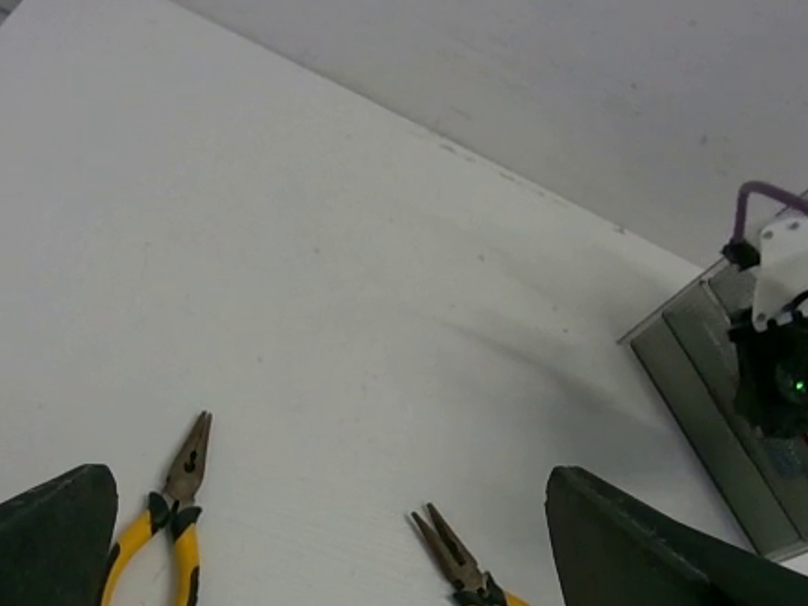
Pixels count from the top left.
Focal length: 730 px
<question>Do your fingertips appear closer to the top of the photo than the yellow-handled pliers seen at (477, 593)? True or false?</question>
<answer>True</answer>
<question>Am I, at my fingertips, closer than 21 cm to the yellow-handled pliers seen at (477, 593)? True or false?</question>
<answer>False</answer>
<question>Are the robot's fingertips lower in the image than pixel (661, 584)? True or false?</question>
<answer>False</answer>
